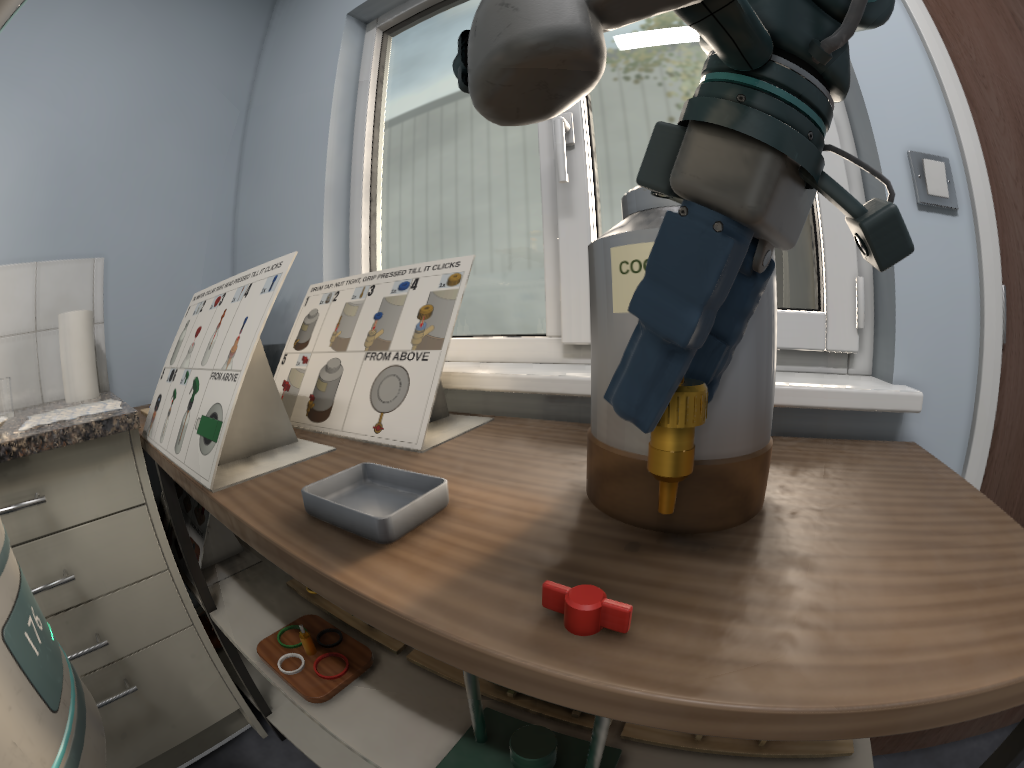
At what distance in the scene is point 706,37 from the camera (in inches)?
3.60

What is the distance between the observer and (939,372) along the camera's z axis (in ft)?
1.16

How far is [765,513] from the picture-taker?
0.932 ft

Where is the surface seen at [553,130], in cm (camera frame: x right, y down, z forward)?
(7.7, -47.0, 64.3)

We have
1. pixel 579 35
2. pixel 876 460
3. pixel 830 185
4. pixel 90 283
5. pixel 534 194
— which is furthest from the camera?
pixel 534 194

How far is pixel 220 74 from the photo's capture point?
0.89m

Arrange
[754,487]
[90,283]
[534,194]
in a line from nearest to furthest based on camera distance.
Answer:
[754,487] < [90,283] < [534,194]

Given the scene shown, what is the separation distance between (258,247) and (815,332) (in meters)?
1.42

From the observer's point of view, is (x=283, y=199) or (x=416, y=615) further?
(x=283, y=199)

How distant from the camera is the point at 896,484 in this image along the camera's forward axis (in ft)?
0.91

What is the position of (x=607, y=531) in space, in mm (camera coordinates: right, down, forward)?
(74, 114, 291)

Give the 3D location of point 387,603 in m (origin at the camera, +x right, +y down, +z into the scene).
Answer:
(-0.075, 0.132, 0.209)

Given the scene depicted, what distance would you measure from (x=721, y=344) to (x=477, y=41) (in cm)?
19.6

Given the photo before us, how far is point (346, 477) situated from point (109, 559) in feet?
2.04

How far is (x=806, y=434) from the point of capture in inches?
18.74

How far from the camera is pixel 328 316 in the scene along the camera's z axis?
0.69 m

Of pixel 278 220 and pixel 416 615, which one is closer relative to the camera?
pixel 416 615

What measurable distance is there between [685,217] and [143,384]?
1.42 m

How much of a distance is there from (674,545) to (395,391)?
417mm

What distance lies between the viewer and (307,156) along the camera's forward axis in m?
0.88

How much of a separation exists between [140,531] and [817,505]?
3.319 ft

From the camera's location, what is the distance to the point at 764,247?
173 mm

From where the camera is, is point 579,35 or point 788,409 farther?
point 788,409
